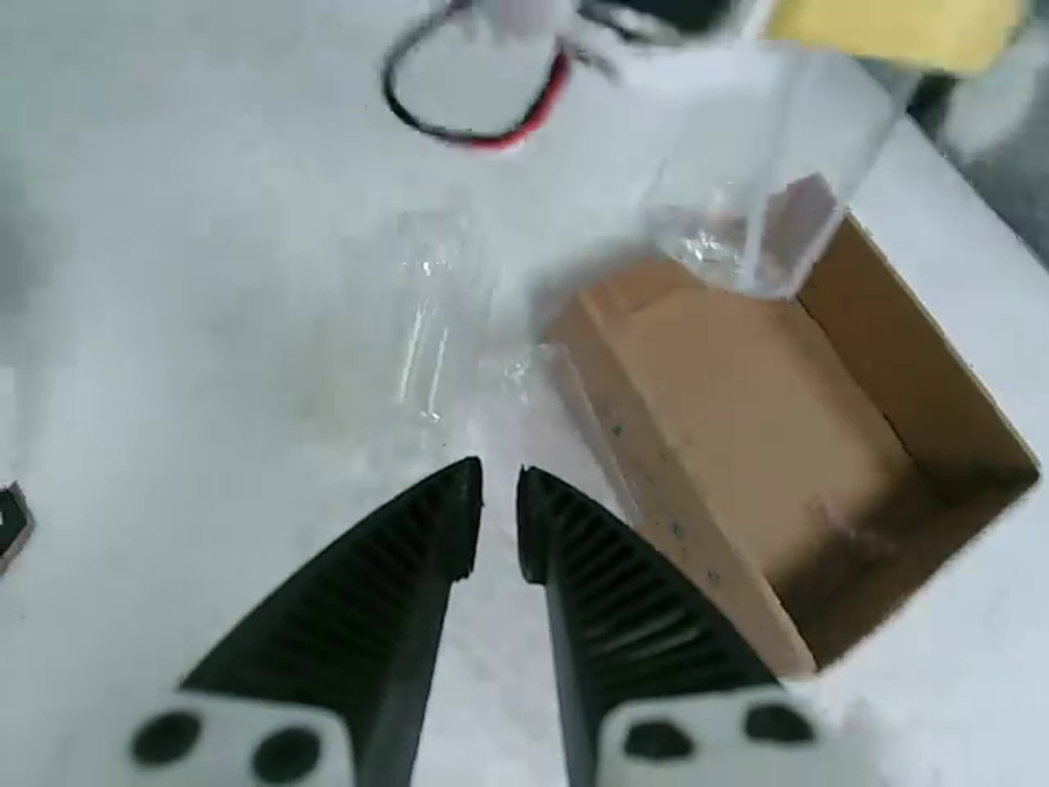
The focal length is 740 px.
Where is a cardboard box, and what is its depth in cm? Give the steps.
Location: (810, 446)
Edge pixels: (655, 259), (915, 589)
Apparent size = sqrt((915 - 655)**2 + (589 - 259)**2) = 420 px
Actual size ~ 16.6 cm
Depth = focal length * actual size / apparent size = 740 * 16.6 / 420 = 29.2 cm
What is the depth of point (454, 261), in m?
0.32
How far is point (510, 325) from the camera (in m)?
0.31
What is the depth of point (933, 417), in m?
0.33
